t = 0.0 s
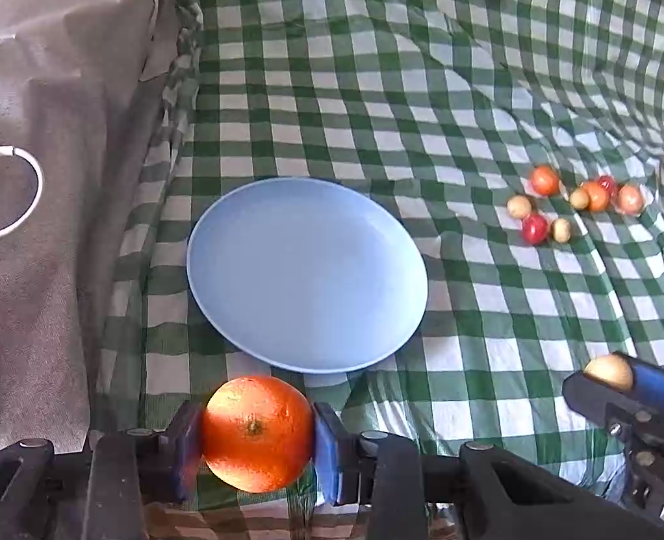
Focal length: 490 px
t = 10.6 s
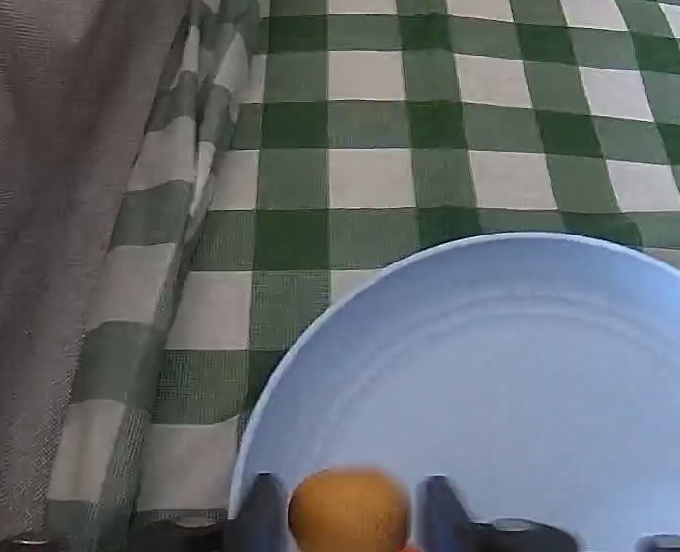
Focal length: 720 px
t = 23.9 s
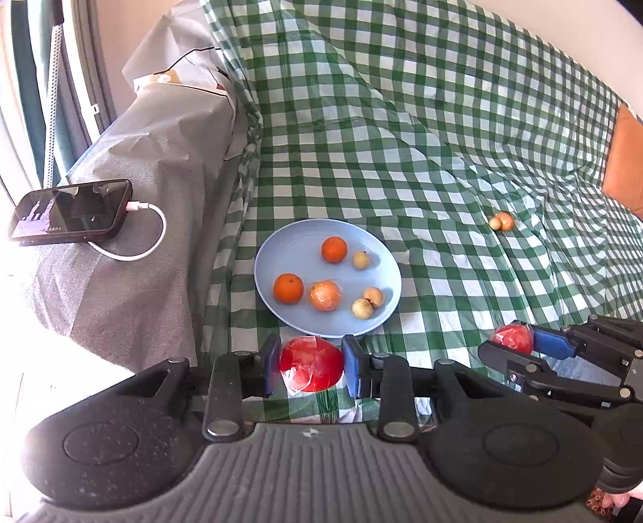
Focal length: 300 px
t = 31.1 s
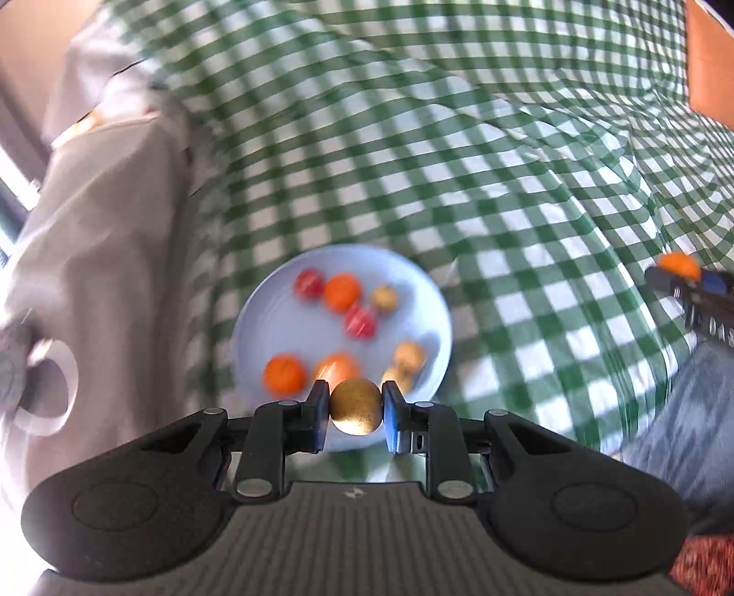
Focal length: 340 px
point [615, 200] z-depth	0.37 meters
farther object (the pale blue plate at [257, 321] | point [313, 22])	point [313, 22]
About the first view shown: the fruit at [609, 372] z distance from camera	0.19 meters
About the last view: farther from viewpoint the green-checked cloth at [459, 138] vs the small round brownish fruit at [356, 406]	the green-checked cloth
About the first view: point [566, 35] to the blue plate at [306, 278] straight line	0.65 meters
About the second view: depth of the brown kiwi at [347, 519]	0.13 meters
